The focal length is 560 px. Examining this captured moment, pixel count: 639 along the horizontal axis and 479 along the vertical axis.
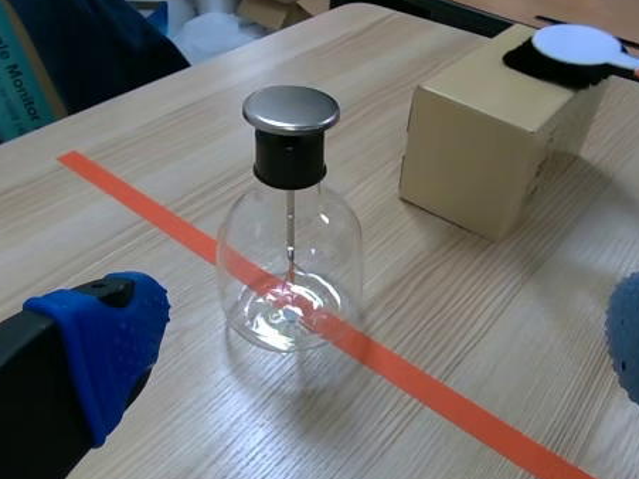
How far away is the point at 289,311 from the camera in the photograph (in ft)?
1.11

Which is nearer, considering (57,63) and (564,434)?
(564,434)

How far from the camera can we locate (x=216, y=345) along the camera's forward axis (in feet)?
1.20

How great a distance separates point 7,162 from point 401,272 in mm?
376

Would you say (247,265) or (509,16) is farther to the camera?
(509,16)

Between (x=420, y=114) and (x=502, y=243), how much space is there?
12.2 centimetres

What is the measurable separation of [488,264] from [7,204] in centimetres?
39.7

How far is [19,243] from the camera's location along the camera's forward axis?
0.44 m

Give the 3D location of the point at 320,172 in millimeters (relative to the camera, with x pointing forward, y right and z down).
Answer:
(306, 1, -36)

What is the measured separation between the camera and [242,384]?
342 millimetres

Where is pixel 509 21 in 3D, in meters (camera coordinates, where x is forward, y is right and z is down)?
(0.800, 0.271, -0.310)

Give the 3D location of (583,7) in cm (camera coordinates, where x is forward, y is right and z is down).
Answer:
(84.4, 40.0, -35.2)

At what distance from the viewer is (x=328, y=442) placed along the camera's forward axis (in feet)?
1.02

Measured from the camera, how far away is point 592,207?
1.566 feet

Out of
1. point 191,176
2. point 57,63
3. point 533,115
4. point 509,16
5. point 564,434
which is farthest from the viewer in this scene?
point 509,16

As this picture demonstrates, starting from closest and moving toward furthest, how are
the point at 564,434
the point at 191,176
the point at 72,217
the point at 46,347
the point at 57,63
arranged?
the point at 46,347
the point at 564,434
the point at 72,217
the point at 191,176
the point at 57,63

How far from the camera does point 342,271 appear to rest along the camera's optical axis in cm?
33.7

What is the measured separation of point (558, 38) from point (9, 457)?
0.48 metres

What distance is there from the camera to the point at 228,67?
26.58 inches

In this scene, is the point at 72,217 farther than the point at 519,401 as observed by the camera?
Yes

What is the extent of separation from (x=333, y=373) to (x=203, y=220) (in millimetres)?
183

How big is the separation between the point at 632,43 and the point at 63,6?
0.70 m

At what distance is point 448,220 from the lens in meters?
0.46
